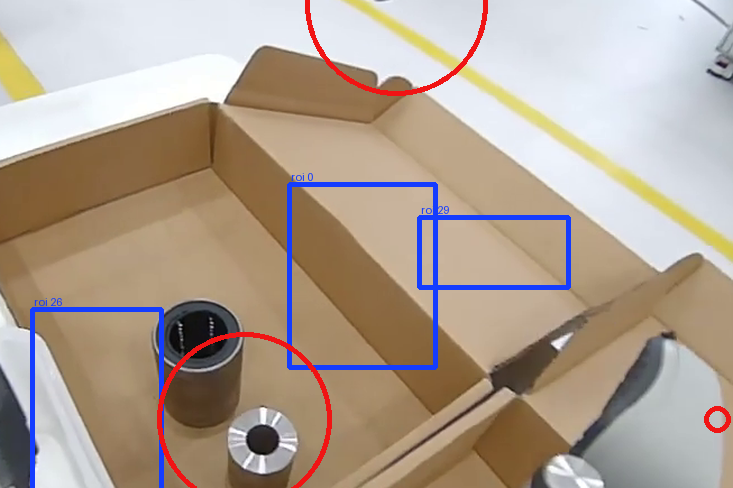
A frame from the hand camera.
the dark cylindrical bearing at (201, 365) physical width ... 0.046m
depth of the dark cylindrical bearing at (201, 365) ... 0.288m
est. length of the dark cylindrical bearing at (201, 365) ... 0.081m
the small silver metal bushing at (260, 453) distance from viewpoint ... 0.303m
